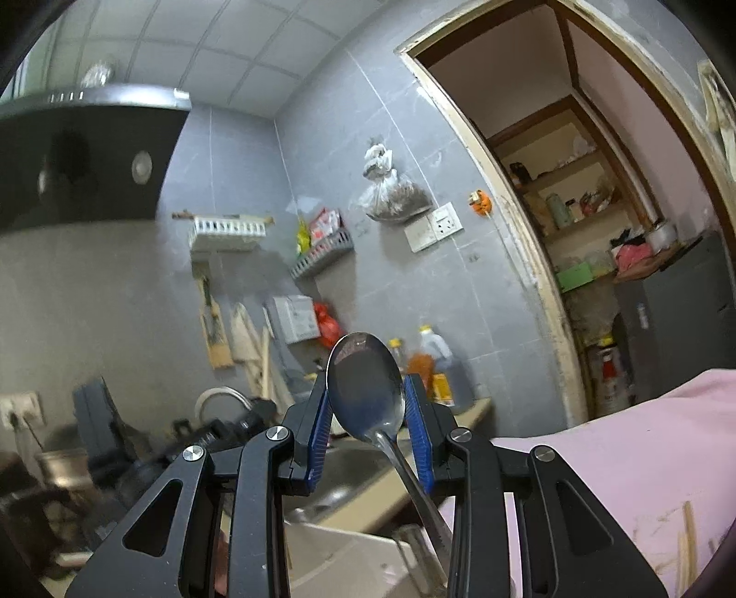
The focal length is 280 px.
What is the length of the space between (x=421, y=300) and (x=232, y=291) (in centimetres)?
60.2

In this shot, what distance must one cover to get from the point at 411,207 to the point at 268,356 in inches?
23.80

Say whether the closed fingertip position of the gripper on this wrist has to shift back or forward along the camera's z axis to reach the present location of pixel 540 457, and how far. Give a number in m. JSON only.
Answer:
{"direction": "back", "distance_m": 0.065}

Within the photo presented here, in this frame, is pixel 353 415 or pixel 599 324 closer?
pixel 353 415

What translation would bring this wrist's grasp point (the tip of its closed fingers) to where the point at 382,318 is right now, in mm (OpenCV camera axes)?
(55, 1, 795)

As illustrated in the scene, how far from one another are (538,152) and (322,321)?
6.271ft

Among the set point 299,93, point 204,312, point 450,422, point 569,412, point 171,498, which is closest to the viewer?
point 171,498

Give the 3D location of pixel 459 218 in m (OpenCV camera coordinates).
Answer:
(0.258, -0.243, 0.718)

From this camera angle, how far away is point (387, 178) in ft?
2.531

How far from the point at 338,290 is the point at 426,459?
0.983m

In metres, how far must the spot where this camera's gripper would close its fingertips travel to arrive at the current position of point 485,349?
0.666

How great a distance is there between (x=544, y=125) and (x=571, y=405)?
1.946 m

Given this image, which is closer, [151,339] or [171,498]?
[171,498]

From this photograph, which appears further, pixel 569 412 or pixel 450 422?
pixel 569 412

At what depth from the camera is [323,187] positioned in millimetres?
1054

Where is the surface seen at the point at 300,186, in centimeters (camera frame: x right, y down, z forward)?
(-28.5, -53.4, 114.9)

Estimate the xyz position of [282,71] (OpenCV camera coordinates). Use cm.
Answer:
(-40.3, -115.1, 97.9)

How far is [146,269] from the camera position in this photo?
657 millimetres

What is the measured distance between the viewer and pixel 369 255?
0.935m

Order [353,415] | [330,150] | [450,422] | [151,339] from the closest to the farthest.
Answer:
1. [450,422]
2. [353,415]
3. [151,339]
4. [330,150]

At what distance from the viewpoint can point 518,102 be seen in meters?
1.425

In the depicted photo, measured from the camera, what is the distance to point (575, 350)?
57.5 centimetres

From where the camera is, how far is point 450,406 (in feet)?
2.223

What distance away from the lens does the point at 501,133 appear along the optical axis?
1.583 meters

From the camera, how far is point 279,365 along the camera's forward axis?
0.886 m

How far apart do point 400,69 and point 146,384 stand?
1298 mm

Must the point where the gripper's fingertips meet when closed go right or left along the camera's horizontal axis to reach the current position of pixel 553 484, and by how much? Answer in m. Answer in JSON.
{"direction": "right", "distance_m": 0.050}
